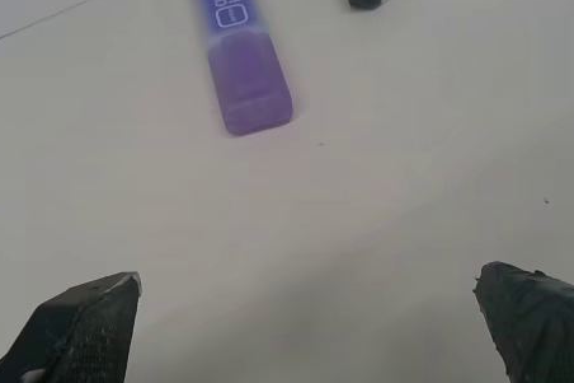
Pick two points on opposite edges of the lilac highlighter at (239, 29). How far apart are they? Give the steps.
Real span ≈ 2.3 cm
Endpoints: (208, 37), (263, 23)
Span in the image = √((263 − 208)² + (37 − 23)²) = 57 px
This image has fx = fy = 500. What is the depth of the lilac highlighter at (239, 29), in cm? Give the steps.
Depth = focal length × real span ÷ span in the image = 500 × 2.3 ÷ 57 = 20.2 cm
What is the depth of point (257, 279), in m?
0.159
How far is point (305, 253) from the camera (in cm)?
16.2
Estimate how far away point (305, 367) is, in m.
0.139
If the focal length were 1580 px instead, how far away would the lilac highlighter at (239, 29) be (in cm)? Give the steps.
Depth = focal length × real span ÷ span in the image = 1580 × 2.3 ÷ 57 = 63.8 cm
